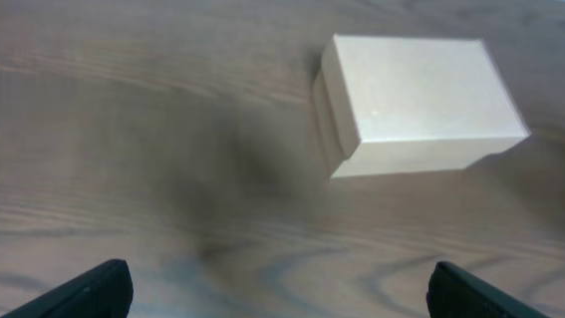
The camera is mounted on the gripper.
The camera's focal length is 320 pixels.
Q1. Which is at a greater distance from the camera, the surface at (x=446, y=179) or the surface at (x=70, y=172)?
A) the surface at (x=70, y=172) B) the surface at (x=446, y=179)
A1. B

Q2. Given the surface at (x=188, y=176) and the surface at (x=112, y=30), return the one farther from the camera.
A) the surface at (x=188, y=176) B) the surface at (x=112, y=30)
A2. B

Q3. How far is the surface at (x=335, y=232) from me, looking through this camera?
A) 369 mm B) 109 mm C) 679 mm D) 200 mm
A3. A

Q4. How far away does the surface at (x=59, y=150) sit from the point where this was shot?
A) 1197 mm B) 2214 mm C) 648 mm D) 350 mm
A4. D

